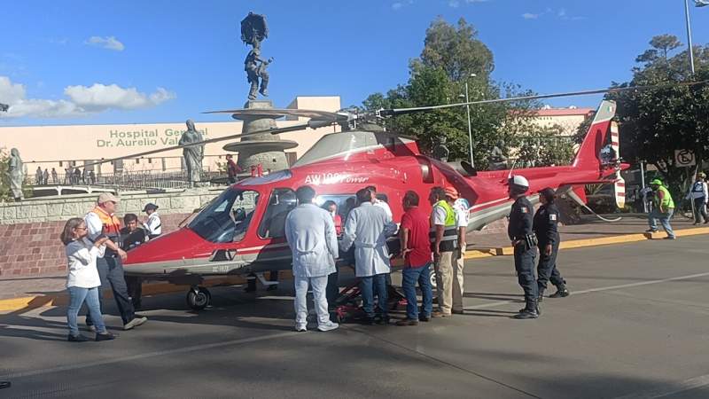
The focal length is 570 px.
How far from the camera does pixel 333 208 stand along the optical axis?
8.47 meters

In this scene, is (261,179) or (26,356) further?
(261,179)

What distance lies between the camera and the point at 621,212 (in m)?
26.8

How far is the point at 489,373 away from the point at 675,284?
5394 millimetres

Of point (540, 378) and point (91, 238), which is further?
point (91, 238)

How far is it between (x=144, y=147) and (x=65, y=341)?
58606mm

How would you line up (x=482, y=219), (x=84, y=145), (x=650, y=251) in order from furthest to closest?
(x=84, y=145), (x=650, y=251), (x=482, y=219)

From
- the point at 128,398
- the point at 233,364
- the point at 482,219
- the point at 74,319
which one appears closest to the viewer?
the point at 128,398

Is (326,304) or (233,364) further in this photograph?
(326,304)

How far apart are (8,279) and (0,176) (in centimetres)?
1086

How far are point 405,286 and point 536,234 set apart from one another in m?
2.04

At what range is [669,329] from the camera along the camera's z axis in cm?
632

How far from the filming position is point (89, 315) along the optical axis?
7.28 m

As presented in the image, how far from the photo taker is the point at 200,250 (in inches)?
313

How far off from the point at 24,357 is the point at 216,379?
262 cm

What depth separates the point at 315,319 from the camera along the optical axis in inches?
300

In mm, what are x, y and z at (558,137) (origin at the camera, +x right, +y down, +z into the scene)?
(12899, -3889, 35812)

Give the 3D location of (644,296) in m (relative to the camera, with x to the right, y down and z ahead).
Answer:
(4.12, 1.38, 8.05)

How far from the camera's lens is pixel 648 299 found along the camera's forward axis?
7879 millimetres

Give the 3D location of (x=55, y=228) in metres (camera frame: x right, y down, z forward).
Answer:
(-7.87, 0.76, 14.93)

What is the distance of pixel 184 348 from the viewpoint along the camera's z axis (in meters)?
6.38

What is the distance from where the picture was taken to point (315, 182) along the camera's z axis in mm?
8656

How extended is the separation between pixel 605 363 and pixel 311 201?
3.68 m
